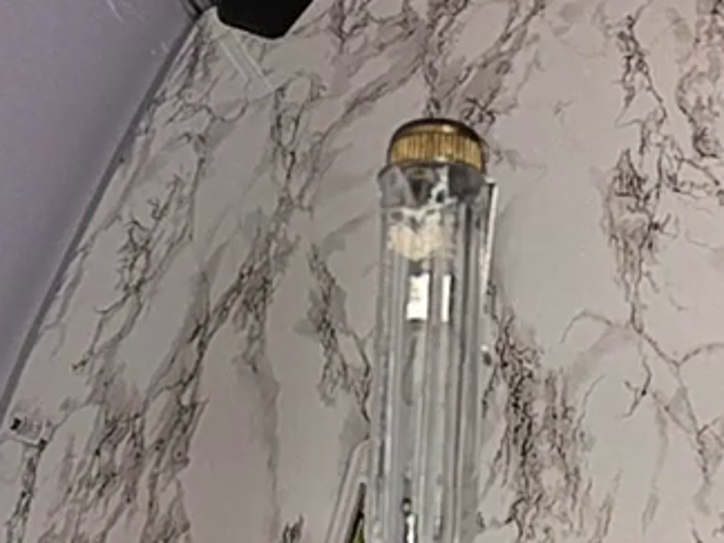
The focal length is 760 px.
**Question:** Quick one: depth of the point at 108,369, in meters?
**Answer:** 0.563 meters

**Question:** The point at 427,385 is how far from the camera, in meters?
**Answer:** 0.086 meters

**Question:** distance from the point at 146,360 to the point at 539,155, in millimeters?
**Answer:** 321 millimeters

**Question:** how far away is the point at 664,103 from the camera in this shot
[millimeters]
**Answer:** 475 millimeters

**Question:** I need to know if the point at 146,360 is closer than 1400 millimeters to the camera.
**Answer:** yes

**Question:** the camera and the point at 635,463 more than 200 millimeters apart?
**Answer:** yes

